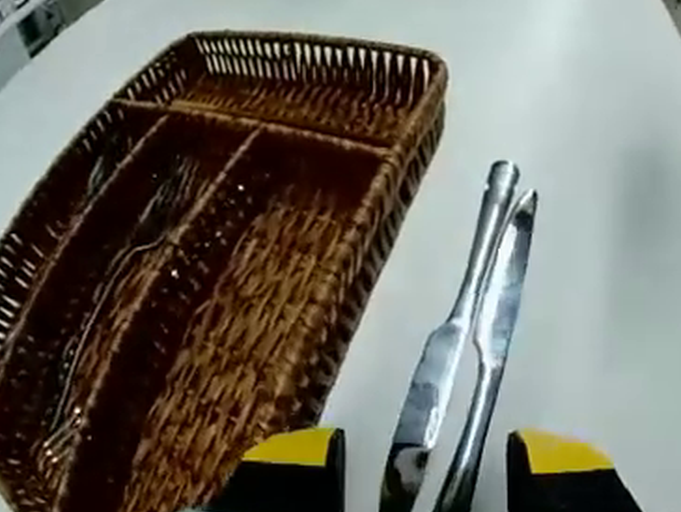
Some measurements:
Let me know the depth of the round white table at pixel <614, 129>. Use centimeters. Answer: 23.7
Let me know the depth of the spot at <495, 96>. Use centimeters. Answer: 26.9
Let me know the depth of the wicker basket at pixel <372, 111>. Use centimeters. Answer: 26.7
Let me know the depth of the spot at <599, 290>. Use centimeters. Answer: 17.8
Let me know the depth of the spot at <461, 402>. Use centimeters. Answer: 16.1
Let me know the depth of the spot at <471, 36>. Use centimeters. Answer: 32.3
What's the camera's distance to the spot at <96, 309>? Use centimeters. Answer: 21.1
i need the depth for the spot at <290, 202>
Use centimeters. Answer: 23.1
